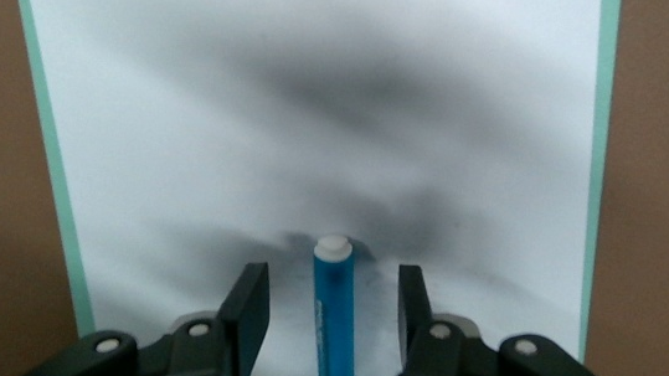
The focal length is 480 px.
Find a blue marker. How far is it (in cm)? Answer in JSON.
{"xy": [333, 322], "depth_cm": 18.4}
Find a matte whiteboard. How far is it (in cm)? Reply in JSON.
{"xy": [315, 42], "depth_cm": 18.0}
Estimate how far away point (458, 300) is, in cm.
20.3
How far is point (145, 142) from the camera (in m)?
0.190
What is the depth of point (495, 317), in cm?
20.4
